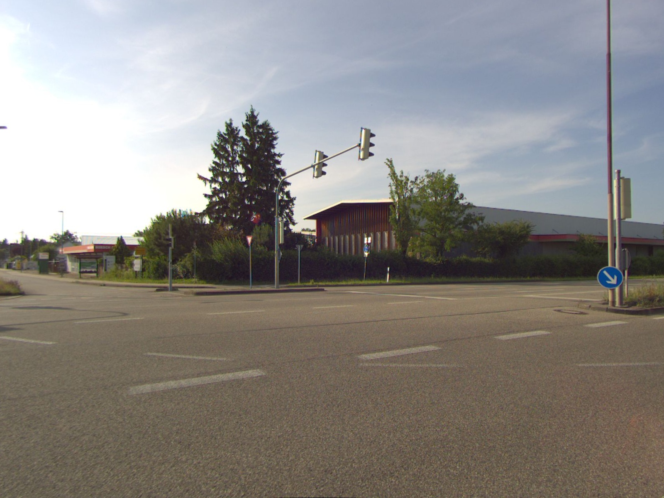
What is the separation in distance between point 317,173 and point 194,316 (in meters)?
11.2

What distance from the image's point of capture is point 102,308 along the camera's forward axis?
36.3 feet

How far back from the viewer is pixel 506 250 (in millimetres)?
47864

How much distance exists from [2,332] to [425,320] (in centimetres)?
798

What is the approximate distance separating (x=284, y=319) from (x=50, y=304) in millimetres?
8615

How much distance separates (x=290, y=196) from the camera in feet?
137

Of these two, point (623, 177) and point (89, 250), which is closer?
point (623, 177)

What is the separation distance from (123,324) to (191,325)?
1439 millimetres

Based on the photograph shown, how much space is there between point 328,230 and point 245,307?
5920cm

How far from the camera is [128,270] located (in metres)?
37.5

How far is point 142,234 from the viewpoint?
41646 millimetres

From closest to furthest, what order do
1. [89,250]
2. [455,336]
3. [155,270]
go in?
1. [455,336]
2. [155,270]
3. [89,250]

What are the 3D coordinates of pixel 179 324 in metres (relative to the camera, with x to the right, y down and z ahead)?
(-2.96, 1.40, 7.83)

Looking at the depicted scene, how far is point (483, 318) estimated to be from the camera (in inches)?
356

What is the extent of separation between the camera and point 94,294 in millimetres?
16945

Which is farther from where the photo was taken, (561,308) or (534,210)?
(534,210)

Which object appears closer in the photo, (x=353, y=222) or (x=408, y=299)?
(x=408, y=299)

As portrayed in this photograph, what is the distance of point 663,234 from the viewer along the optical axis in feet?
246

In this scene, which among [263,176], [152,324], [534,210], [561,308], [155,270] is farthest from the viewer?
[534,210]

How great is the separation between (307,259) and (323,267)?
5.46 feet

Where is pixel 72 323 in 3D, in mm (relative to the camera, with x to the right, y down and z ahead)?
(-5261, 1444, 8099)

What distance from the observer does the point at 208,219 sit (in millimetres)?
39891

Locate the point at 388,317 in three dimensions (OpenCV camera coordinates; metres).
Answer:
(1.23, 1.43, 8.91)
